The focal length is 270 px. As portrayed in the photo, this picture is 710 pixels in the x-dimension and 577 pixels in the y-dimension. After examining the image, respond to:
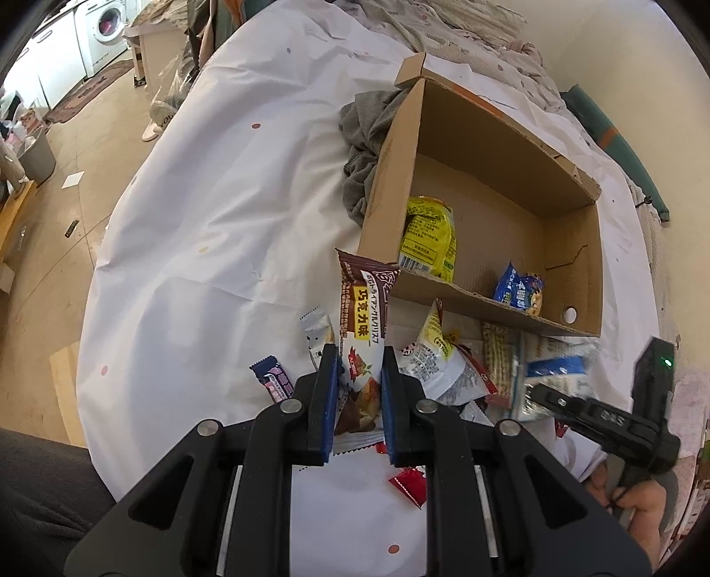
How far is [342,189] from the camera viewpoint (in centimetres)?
27.8

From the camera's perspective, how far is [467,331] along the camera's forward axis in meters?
0.258

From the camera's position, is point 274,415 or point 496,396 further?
point 496,396

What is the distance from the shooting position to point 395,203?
171 mm

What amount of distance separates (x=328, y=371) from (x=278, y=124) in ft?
0.995

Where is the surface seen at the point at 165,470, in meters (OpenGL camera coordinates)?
(-0.049, -0.048, -0.045)

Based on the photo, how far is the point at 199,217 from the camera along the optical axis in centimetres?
22.8

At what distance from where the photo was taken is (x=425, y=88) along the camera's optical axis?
194 mm

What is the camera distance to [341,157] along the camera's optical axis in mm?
296

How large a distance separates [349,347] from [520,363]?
0.737 ft

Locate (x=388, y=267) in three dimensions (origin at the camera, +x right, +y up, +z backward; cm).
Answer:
(1.3, 0.7, -11.2)

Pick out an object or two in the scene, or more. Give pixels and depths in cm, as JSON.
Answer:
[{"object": "brown chocolate snack packet", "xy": [362, 320], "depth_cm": 10.6}, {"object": "small red packet", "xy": [410, 486], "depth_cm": 18.0}, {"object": "cardboard box", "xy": [466, 297], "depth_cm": 17.5}, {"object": "yellow packet", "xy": [428, 239], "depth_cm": 21.5}, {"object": "white sheet", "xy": [213, 231], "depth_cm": 22.5}, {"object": "purple packet", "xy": [270, 377], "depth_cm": 19.2}]

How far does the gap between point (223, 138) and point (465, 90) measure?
1.157 feet

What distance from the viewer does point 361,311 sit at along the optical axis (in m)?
0.106

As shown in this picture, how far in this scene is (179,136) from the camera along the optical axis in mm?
216

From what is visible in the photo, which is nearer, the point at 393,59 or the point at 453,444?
the point at 453,444

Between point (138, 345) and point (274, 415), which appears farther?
point (138, 345)

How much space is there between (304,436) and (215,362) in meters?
0.152
